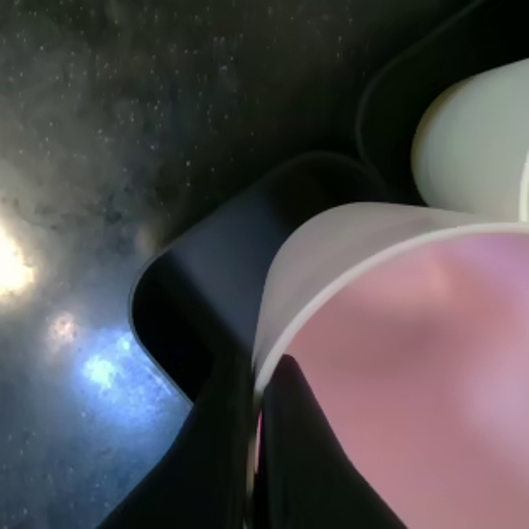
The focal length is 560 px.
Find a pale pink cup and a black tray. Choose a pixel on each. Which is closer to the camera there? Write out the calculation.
Pale pink cup: at (509, 363), depth ≈ 12.8 cm
Black tray: at (197, 288), depth ≈ 21.7 cm
Comparison: 12.8 < 21.7
Closer: pale pink cup
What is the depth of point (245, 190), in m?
0.21
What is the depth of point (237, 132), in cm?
21.3
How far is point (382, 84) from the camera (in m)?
0.22
